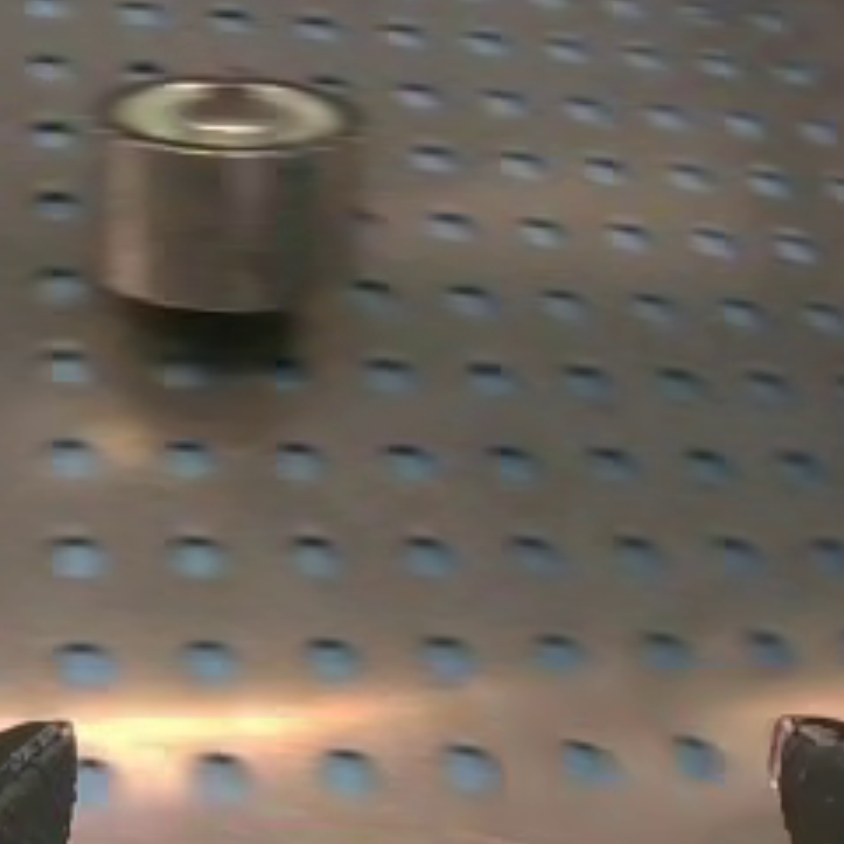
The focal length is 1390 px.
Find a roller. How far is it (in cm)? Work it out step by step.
Pixel: (225, 187)
Opposite edges: (223, 312), (234, 82)
Size in the image = √((234 − 223)² + (312 − 82)²) = 230 px
Real size ≈ 4.1 cm
Depth = focal length × real size ÷ size in the image = 1390 × 4.1 ÷ 230 = 24.8 cm
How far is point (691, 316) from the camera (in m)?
0.266
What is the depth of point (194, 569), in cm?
21.8
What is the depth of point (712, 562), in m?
0.236
